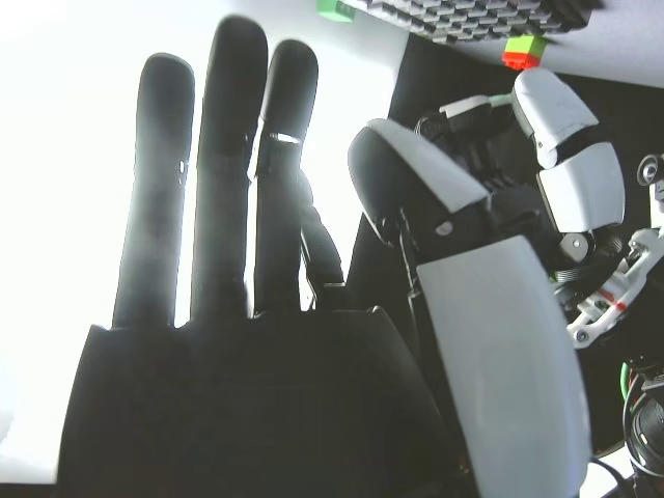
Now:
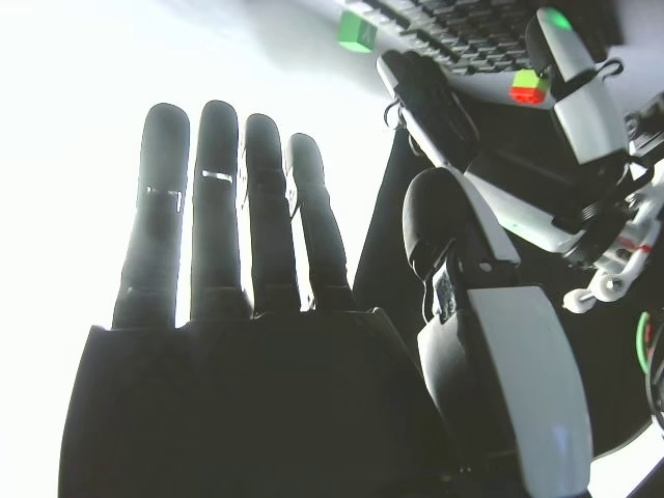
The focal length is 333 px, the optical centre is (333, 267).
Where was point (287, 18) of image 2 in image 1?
out of view
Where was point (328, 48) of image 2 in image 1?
[311, 17]
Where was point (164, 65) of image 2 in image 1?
[143, 47]
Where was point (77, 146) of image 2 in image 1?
[67, 132]
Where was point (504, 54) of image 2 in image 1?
[477, 23]
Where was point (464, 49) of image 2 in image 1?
[435, 19]
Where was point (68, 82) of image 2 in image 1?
[53, 70]
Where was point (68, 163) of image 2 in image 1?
[61, 148]
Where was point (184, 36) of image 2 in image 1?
[160, 17]
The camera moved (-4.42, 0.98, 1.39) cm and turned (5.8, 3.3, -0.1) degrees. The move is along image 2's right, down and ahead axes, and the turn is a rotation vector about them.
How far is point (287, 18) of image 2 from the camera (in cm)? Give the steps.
Match in image 1: out of view, so can't triangulate
Depth: about 36.8 cm
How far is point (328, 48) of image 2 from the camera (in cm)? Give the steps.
Match in image 1: (311, 17)
Lens distortion: too large to triangulate
Depth: about 41.8 cm
